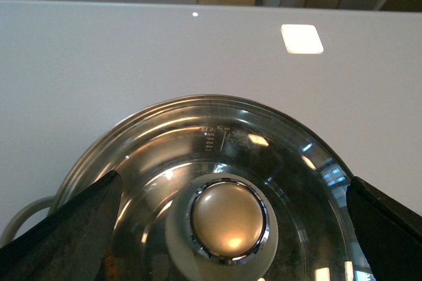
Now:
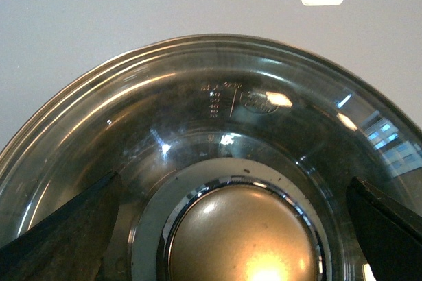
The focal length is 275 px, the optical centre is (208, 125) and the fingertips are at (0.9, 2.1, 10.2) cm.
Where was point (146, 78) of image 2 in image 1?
[165, 121]
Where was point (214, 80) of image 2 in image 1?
[211, 124]
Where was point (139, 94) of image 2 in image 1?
[161, 132]
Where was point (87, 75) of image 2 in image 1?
[126, 120]
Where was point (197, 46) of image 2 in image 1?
[200, 102]
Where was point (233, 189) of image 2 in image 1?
[225, 184]
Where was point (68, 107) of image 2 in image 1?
[112, 140]
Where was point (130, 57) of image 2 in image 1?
[153, 106]
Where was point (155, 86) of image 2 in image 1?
[171, 126]
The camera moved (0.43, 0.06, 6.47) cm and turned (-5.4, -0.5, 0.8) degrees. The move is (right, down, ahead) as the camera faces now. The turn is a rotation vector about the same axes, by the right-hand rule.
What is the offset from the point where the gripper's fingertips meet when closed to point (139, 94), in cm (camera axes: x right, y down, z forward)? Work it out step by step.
Same point in image 1: (161, 132)
Lens distortion: small
Corrected for the turn = (161, 132) rotated by (5.4, 0.5, -0.8) degrees = (163, 107)
Disparity in x = 163 - 139 = 24 px
Pixels from centre = 163 - 208 = -45 px
Depth = (focal length * move right - pixels from centre * move ahead) / disparity = (275 * 0.43 - (-45) * 6.47) / 24 = (118.25 - (-291.15)) / 24 = 409.4 / 24 = 17.1 cm
Right of the camera = (x - centre x) * depth / focal length = (139 - 208) * 17.1 / 275 = -4.3 cm
Down from the camera = (y - centre y) * depth / focal length = (94 - 125) * 17.1 / 275 = -1.9 cm
From the fingertips = (right, down, depth) - fingertips = (-4.3, -1.9, 17.1) - (0.9, 2.1, 10.2) = (-5.2, -4.0, 6.9) cm
Between the fingers? no
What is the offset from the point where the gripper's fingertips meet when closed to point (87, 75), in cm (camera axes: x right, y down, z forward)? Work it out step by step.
Same point in image 1: (126, 120)
Lens distortion: small
Corrected for the turn = (126, 120) rotated by (5.4, 0.5, -0.8) degrees = (128, 95)
Disparity in x = 128 - 87 = 41 px
Pixels from centre = 128 - 208 = -80 px
Depth = (focal length * move right - pixels from centre * move ahead) / disparity = (275 * 0.43 - (-80) * 6.47) / 41 = (118.25 - (-517.6)) / 41 = 635.85 / 41 = 15.5 cm
Right of the camera = (x - centre x) * depth / focal length = (87 - 208) * 15.5 / 275 = -6.8 cm
Down from the camera = (y - centre y) * depth / focal length = (75 - 125) * 15.5 / 275 = -2.8 cm
From the fingertips = (right, down, depth) - fingertips = (-6.8, -2.8, 15.5) - (0.9, 2.1, 10.2) = (-7.7, -4.9, 5.3) cm
Between the fingers? no
